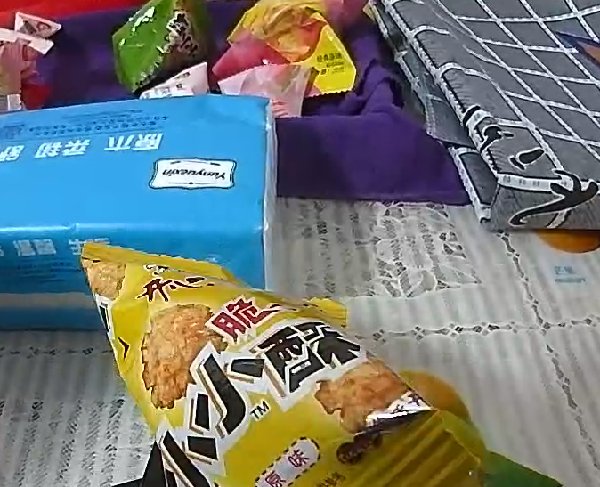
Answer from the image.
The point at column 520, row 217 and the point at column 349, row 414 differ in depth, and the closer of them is the point at column 349, row 414.
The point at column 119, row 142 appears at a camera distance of 0.19 m.
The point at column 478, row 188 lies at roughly 0.25 m from the camera.
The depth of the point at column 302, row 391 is 0.07 m.
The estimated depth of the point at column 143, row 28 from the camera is 0.33 m.
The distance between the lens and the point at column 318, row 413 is 0.07 m.
